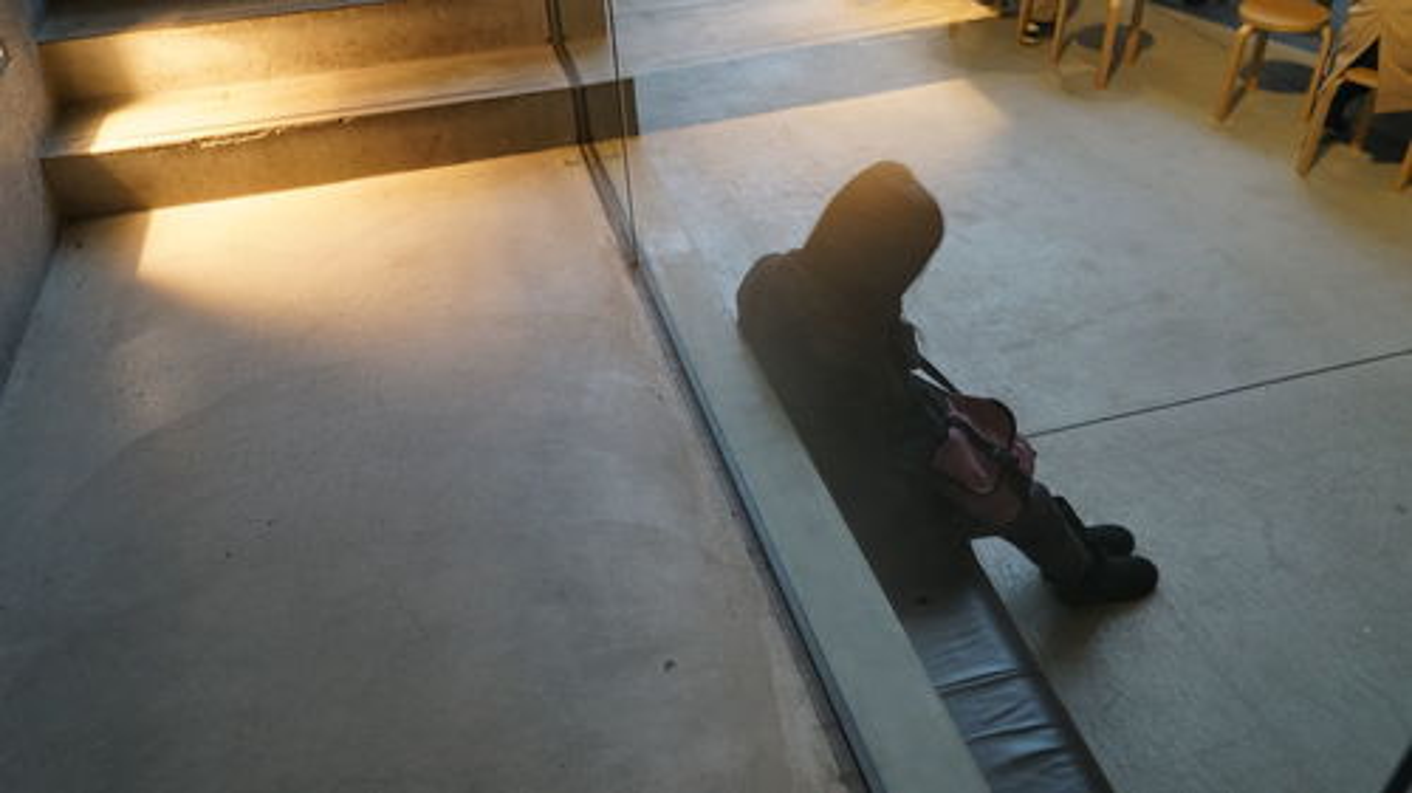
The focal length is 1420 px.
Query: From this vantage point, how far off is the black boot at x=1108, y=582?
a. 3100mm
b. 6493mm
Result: a. 3100mm
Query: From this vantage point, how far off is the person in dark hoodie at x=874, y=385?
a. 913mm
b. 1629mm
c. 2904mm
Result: c. 2904mm
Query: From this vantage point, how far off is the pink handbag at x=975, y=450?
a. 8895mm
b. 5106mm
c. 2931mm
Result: c. 2931mm
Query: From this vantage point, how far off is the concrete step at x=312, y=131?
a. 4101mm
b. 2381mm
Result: a. 4101mm
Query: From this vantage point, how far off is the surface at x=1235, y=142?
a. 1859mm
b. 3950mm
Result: b. 3950mm
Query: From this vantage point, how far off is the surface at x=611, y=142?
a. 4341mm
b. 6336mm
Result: a. 4341mm
